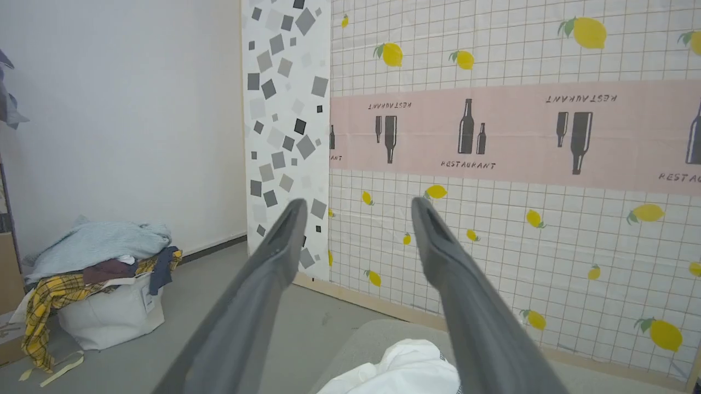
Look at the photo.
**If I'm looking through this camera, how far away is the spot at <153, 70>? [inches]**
approximately 51.0 in

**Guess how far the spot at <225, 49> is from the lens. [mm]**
approximately 1599 mm

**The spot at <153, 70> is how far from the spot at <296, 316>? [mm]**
approximately 1369 mm

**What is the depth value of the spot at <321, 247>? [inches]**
approximately 49.6 in

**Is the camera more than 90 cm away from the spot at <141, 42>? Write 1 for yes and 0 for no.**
1

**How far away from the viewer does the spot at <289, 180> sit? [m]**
approximately 1.285 m

